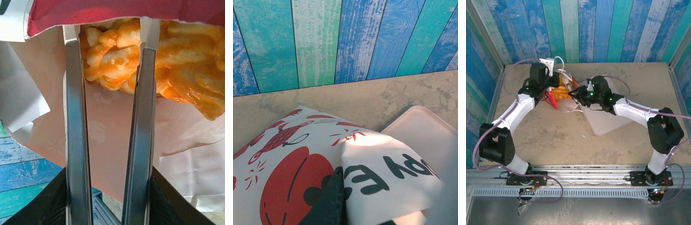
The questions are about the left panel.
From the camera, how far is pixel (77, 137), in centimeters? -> 7.6 cm.
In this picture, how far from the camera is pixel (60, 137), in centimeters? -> 17.4 cm.
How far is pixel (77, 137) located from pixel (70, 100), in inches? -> 0.6 in.
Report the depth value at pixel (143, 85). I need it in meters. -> 0.082 m.
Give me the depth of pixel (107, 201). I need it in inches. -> 22.9 in.
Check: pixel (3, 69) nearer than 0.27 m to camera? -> Yes.
